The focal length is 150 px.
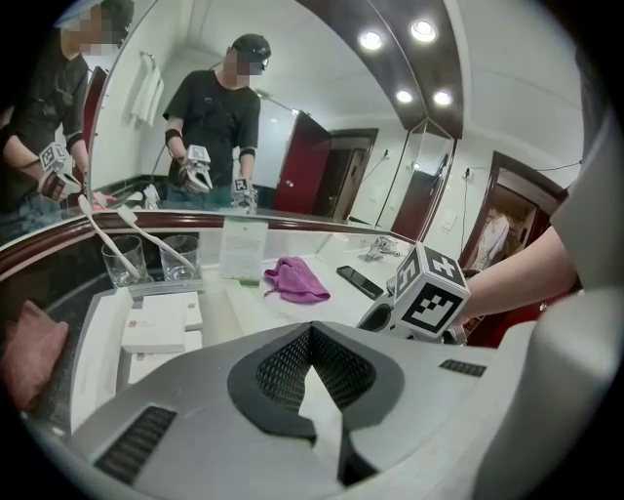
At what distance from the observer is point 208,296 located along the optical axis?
0.205 m

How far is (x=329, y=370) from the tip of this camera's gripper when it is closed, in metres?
0.043

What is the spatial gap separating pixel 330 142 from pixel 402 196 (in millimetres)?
1281

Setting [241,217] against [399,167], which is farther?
[399,167]

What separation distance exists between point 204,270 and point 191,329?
0.193 metres

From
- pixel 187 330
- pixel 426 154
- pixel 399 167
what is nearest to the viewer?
pixel 187 330

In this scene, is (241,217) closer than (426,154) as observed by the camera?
Yes

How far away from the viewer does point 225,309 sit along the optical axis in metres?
0.199

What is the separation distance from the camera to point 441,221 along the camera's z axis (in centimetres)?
100.1

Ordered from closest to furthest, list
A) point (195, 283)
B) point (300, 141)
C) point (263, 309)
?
point (195, 283) < point (263, 309) < point (300, 141)

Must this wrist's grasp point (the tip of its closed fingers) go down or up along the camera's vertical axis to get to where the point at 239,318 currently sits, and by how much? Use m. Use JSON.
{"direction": "down", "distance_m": 0.054}

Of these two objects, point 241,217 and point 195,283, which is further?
point 241,217

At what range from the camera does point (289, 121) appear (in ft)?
5.721

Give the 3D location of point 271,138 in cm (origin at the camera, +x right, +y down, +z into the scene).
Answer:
(-50.4, -154.5, 177.1)

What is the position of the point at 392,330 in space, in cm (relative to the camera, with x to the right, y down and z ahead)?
(11.4, 11.2, 16.5)

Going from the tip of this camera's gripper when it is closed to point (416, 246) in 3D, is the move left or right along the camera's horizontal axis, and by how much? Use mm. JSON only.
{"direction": "right", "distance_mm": 131}

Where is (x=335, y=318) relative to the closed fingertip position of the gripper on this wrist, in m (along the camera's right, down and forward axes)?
(0.055, 0.104, 0.191)

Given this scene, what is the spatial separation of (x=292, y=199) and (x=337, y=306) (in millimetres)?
1699

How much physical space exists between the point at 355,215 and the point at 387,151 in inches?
30.80

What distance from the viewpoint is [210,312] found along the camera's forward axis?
0.183m

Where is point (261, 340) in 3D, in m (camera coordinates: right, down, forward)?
(-0.025, 0.052, 0.072)

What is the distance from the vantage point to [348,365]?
60mm

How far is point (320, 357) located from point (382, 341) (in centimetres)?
4.2

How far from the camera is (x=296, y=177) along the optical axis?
1.724 meters

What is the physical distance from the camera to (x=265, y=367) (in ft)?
0.178

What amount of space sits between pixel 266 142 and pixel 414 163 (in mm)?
1854

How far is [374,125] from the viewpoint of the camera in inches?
51.57
